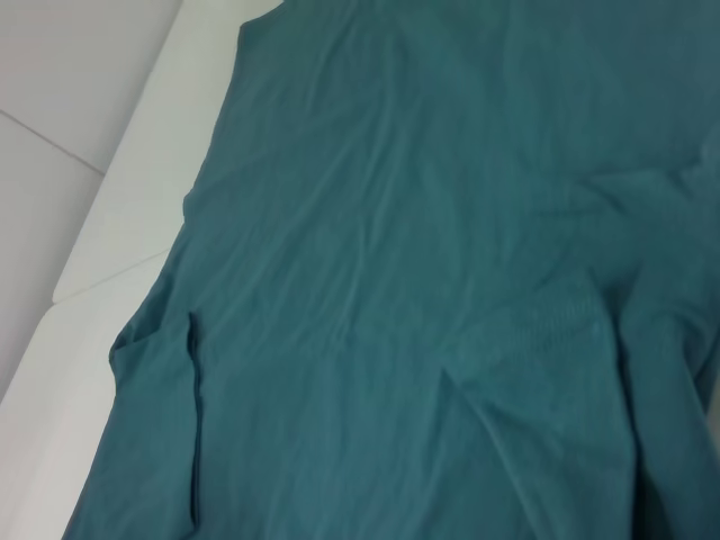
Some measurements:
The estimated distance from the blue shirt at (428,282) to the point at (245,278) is 191 mm.
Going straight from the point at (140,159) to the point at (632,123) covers 696 mm.
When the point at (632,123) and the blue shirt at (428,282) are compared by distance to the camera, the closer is the point at (632,123).
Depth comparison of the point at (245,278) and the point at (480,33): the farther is the point at (245,278).
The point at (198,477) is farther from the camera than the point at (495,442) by 142 mm.
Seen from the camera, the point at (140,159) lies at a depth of 865 mm.
